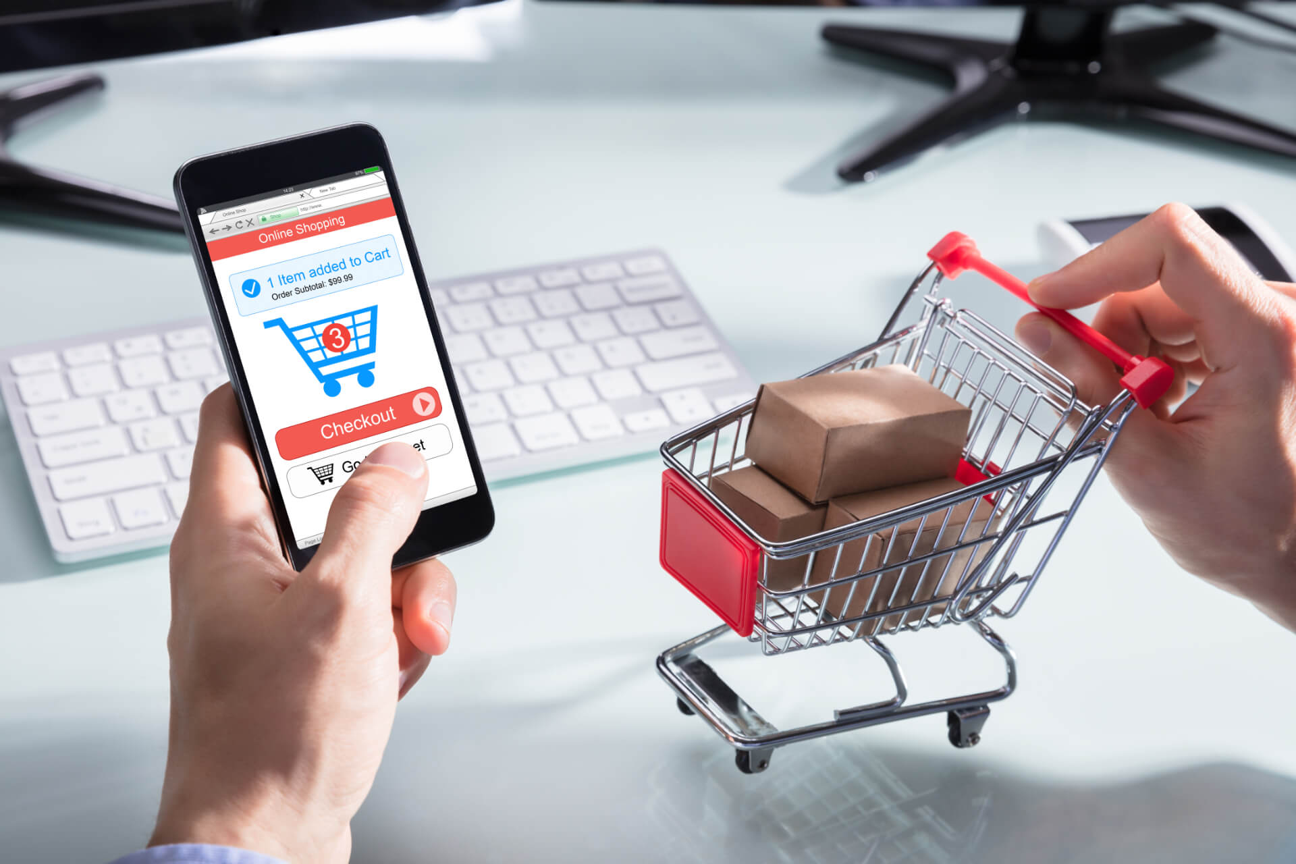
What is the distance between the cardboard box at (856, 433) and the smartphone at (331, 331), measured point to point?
Looks like 6.2 inches.
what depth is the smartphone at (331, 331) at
20.8 inches from the camera.
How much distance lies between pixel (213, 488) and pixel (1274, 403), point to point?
That's roughly 12.3 inches.
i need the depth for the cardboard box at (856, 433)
Estimated at 19.5 inches.
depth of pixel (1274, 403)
Depth: 21.0 inches.
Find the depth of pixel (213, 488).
It's 19.8 inches away.
